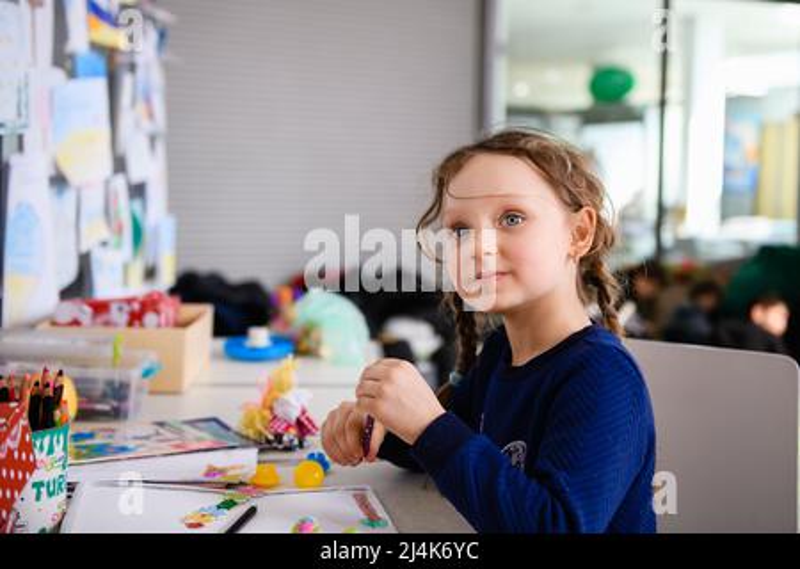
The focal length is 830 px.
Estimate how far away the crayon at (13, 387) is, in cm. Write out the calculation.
Opposite edges: (12, 374), (14, 401)
Physical size ≈ 2.8 cm
Apparent size = √((14 − 12)² + (401 − 374)²) = 27 px
Distance = focal length × physical size ÷ apparent size = 830 × 2.8 ÷ 27 = 86.1 cm
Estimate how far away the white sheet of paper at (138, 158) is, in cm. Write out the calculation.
Opposite edges: (137, 128), (137, 182)
Physical size ≈ 15.8 cm
Apparent size = 182 − 128 = 54 px
Distance = focal length × physical size ÷ apparent size = 830 × 15.8 ÷ 54 = 242.9 cm
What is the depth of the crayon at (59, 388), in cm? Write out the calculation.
Opposite edges: (60, 369), (57, 408)
Physical size ≈ 4.0 cm
Apparent size = √((60 − 57)² + (408 − 369)²) = 39 px
Distance = focal length × physical size ÷ apparent size = 830 × 4.0 ÷ 39 = 85.1 cm
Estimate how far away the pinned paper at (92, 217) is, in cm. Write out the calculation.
Opposite edges: (89, 185), (92, 248)
Physical size ≈ 14.9 cm
Apparent size = √((92 − 89)² + (248 − 185)²) = 63 px
Distance = focal length × physical size ÷ apparent size = 830 × 14.9 ÷ 63 = 196.3 cm
